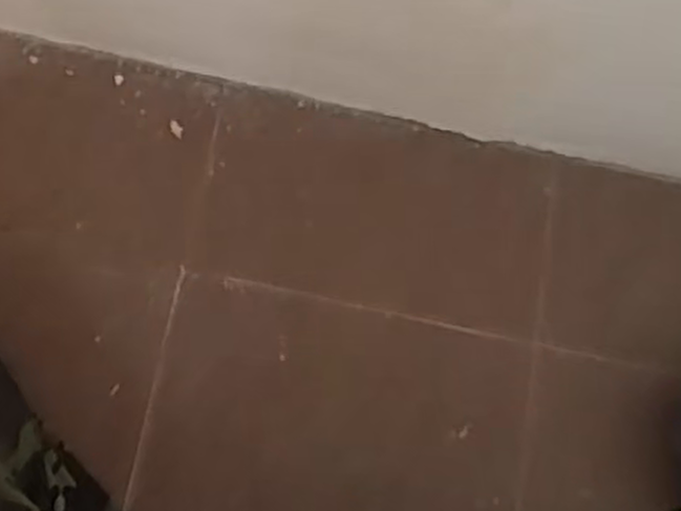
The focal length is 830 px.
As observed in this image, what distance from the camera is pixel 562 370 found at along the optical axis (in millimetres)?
765

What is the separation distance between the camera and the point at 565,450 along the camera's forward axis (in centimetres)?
75.0

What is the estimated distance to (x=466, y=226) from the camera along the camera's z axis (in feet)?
2.59

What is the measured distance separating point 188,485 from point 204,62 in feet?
1.31

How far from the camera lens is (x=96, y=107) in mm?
781

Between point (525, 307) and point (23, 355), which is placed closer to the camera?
point (23, 355)

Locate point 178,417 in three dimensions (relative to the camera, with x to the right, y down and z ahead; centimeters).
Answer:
(-13.9, 13.8, 69.8)

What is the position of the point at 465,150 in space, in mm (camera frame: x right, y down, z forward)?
(114, -99, 823)

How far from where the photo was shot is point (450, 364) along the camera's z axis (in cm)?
75.7

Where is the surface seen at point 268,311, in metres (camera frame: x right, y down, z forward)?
(-0.065, 0.049, 0.732)

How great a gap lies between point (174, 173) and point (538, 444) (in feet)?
1.31

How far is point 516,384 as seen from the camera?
0.76 meters

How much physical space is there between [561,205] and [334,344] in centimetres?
25.9

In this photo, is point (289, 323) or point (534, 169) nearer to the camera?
point (289, 323)

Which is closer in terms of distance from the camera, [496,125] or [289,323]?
[289,323]

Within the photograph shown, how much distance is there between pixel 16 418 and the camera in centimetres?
58.3

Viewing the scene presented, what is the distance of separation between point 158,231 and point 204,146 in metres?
0.10

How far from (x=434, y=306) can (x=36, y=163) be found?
0.39 meters

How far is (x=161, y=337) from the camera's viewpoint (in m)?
0.72

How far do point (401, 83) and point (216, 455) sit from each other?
0.38 meters

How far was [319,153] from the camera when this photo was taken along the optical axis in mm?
787
